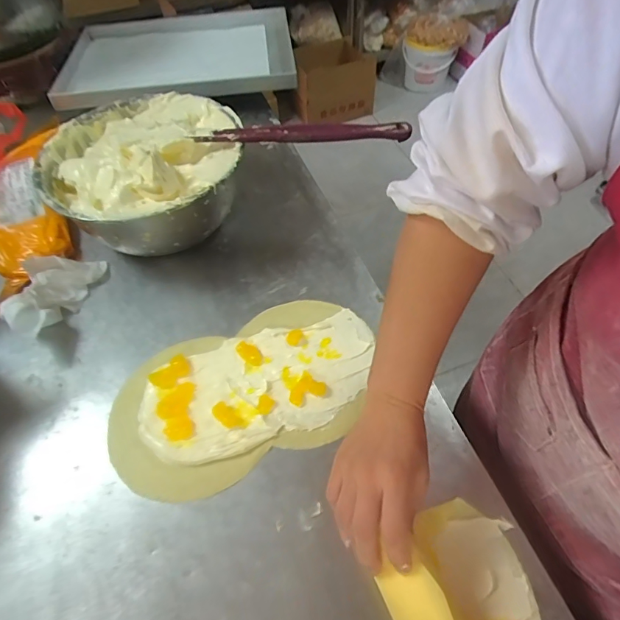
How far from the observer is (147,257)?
583mm

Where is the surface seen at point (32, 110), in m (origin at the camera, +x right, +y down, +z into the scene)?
(-0.518, -0.372, 0.808)

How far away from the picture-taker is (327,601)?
0.36 m

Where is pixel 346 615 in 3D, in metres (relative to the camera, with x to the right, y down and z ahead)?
(0.030, 0.249, 0.352)

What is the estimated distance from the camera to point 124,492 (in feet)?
1.37

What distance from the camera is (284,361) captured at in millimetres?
488

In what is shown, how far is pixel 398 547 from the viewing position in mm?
320

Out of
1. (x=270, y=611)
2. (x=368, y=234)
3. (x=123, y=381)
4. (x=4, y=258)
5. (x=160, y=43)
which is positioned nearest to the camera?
(x=270, y=611)

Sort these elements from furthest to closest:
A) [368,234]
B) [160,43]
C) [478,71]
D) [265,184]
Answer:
[368,234]
[160,43]
[265,184]
[478,71]

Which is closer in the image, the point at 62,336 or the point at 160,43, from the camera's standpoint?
the point at 62,336

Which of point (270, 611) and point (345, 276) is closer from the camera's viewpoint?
point (270, 611)

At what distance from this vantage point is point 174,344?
0.51 m

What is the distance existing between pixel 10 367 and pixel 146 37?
72.5 centimetres

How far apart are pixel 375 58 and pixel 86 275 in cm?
188.9

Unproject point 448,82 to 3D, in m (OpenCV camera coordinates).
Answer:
(0.629, -1.030, 1.961)

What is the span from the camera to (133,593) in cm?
36.8

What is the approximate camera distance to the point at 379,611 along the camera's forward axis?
1.147 feet

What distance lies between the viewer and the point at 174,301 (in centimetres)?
55.3

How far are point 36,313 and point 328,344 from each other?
1.094 ft

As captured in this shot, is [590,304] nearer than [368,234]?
Yes

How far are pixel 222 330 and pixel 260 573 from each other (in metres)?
0.26

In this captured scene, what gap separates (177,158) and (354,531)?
500 mm

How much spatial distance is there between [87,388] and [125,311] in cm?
10.6
